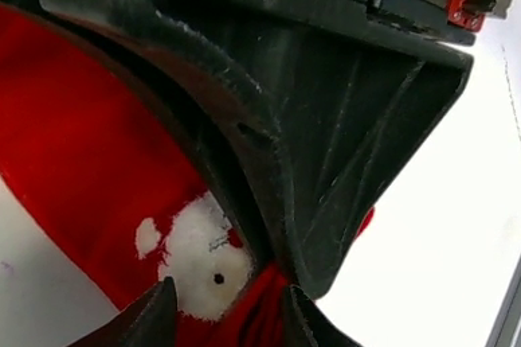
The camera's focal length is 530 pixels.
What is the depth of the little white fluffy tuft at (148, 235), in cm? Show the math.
Physical span ≈ 1.1 cm
Opposite edges: (148, 218), (148, 253)
Span in the image = 253 - 218 = 35 px
Depth = focal length × physical span / span in the image = 530 × 1.1 / 35 = 16.7 cm
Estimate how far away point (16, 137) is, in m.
0.149
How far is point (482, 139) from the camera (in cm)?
30.1
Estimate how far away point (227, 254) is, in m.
0.168
